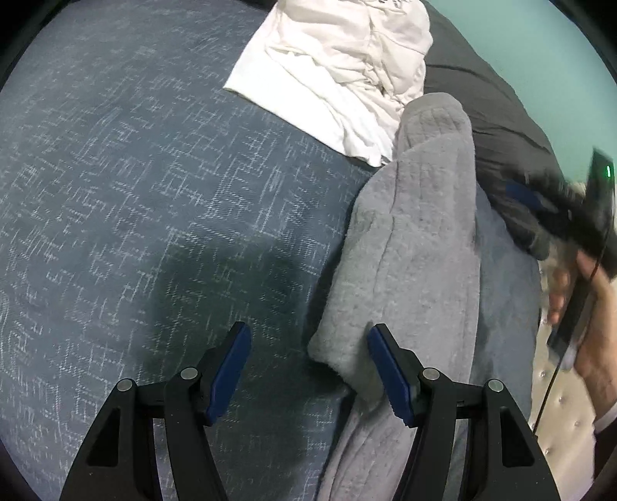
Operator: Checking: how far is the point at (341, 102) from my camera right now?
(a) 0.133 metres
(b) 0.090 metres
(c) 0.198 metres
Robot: (c)
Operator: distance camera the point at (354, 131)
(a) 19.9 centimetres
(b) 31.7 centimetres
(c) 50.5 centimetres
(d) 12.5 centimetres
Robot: (a)
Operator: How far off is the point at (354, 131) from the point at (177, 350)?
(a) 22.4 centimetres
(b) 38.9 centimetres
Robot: (a)
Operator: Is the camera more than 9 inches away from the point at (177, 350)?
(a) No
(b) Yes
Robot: (a)
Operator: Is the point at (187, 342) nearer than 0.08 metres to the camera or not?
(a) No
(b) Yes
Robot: (a)
